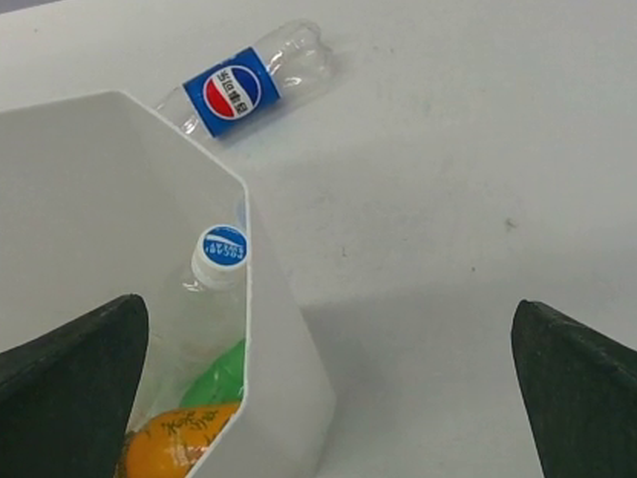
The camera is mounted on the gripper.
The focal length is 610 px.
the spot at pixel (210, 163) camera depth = 10.0 inches.
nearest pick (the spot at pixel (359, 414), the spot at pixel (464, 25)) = The spot at pixel (359, 414).
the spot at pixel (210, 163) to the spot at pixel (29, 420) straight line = 6.8 inches.
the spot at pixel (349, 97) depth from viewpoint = 23.3 inches.
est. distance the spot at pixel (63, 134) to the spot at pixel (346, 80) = 14.1 inches.
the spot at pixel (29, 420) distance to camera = 3.7 inches.
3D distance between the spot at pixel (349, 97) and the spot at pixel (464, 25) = 5.4 inches.
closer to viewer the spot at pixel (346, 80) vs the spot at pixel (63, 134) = The spot at pixel (63, 134).
